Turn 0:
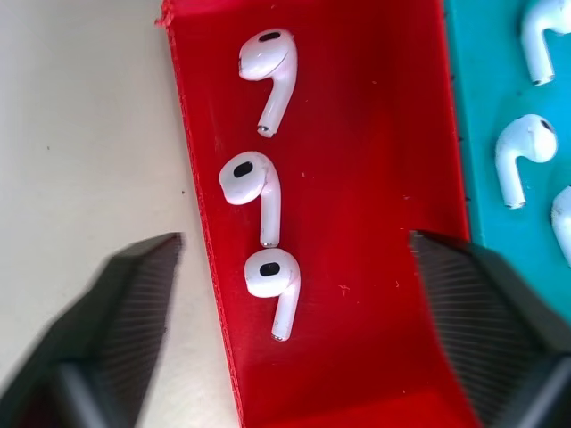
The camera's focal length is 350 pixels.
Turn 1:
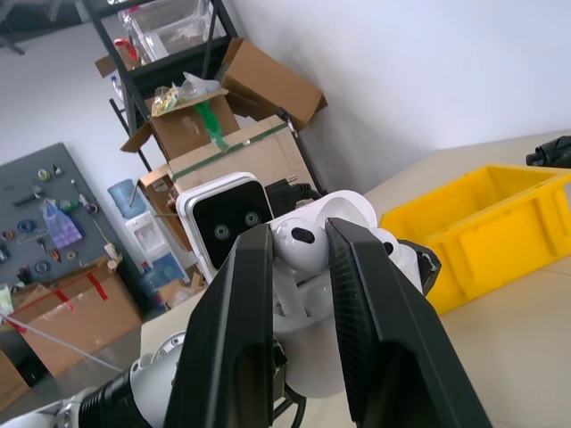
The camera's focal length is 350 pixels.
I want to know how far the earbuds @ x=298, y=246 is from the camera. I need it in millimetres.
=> 92 millimetres.
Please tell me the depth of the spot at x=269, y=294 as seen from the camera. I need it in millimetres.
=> 66 millimetres.
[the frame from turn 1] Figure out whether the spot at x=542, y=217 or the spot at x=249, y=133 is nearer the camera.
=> The spot at x=542, y=217.
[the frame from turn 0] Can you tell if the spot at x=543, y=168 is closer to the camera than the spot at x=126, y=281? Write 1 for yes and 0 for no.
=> 0
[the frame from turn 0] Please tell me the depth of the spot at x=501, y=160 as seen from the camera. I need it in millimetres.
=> 117 millimetres.
